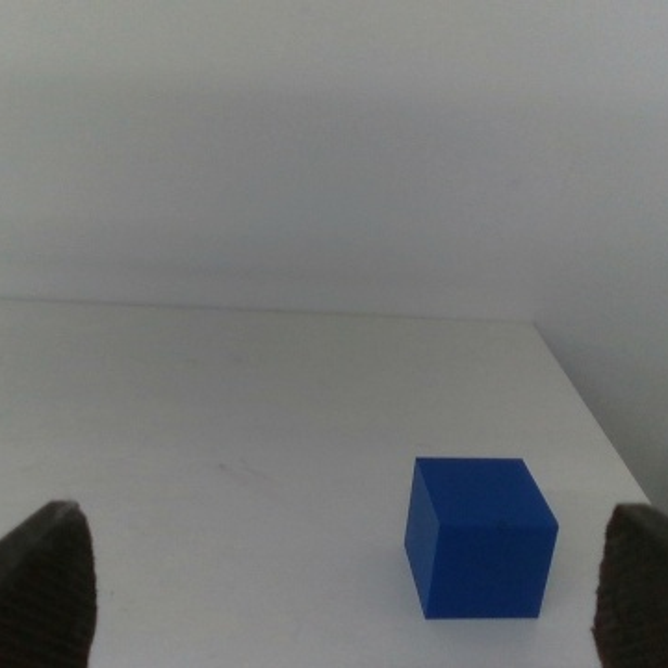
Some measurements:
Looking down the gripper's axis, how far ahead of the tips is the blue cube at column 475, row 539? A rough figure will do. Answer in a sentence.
Measured along the approach axis, the fingertips are short of the blue cube at column 475, row 539 by 187 mm.
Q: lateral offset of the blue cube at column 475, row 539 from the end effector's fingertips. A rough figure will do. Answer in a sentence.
Lining my fingers up with the blue cube at column 475, row 539 takes a sideways move of 61 mm right.
